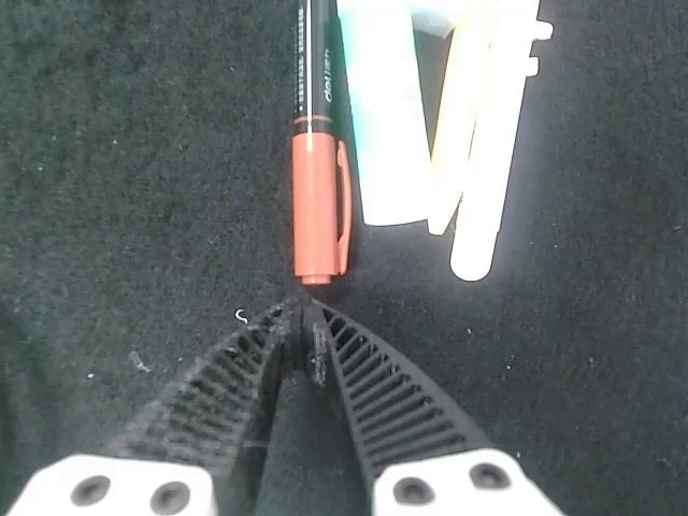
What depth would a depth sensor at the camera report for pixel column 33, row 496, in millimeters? around 69 mm
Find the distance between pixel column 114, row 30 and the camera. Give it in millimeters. around 139 mm
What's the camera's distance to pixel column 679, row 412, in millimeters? around 147 mm
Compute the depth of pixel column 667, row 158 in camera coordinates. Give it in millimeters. around 151 mm
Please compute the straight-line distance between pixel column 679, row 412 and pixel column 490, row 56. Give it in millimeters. around 121 mm
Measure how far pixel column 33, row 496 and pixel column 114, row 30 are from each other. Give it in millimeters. around 122 mm
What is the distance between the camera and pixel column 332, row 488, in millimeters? around 139 mm
